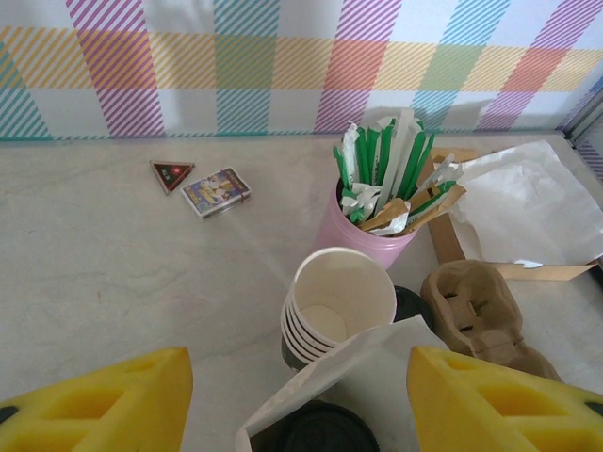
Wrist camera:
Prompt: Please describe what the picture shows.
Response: Two yellow gripper fingers are positioned over a pale surface holding stacked paper cups, a pink container of wrapped sticks, a brown moulded carrier, a small matchbox-like box and a small triangular item, with a colourful checked backdrop behind them.

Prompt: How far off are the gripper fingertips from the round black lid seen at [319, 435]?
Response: approx. 22.4 centimeters

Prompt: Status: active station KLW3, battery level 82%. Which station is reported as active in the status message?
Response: The active station is KLW3.

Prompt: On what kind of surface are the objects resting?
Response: A pale, light-coloured countertop

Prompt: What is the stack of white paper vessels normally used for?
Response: Holding drinks

